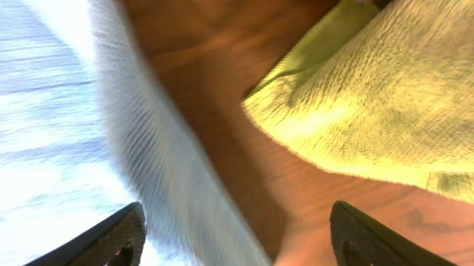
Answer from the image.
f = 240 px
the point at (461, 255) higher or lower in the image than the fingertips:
lower
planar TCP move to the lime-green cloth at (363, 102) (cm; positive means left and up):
[-8, 2]
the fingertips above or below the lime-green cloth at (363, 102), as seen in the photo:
below
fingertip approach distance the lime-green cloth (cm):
8
